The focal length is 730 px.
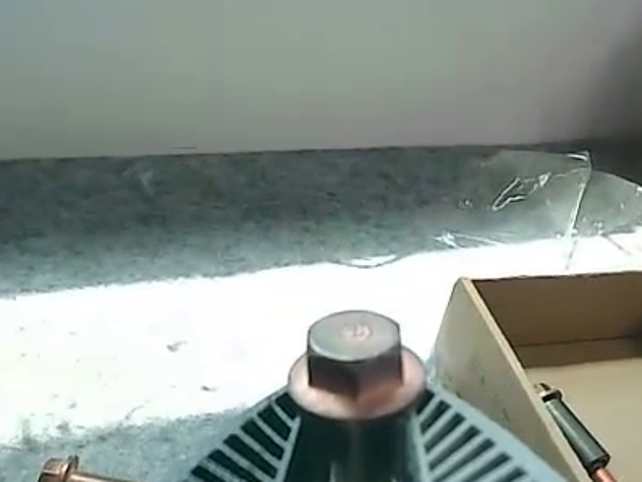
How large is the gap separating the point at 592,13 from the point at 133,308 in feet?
1.295

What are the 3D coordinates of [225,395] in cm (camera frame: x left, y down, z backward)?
(4.2, 6.8, -32.3)

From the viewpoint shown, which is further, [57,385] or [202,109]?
[202,109]

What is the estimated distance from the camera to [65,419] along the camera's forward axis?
0.986 feet

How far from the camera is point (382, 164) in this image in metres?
0.523

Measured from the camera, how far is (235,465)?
106 millimetres

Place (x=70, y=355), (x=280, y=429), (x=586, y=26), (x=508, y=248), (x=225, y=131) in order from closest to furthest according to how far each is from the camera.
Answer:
(x=280, y=429), (x=70, y=355), (x=508, y=248), (x=225, y=131), (x=586, y=26)

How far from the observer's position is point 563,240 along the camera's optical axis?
18.41 inches

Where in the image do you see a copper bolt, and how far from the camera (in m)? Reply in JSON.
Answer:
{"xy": [359, 363], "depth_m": 0.112}

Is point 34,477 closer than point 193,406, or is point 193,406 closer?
point 34,477

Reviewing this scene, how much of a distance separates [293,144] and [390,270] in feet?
0.467

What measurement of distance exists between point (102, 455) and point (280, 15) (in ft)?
0.937

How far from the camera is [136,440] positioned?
0.974ft

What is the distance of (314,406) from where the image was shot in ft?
0.376

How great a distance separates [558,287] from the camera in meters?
0.356

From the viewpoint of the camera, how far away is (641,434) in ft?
1.104

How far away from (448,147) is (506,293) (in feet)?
0.763

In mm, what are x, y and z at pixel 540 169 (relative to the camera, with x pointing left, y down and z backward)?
(-152, -50, -496)
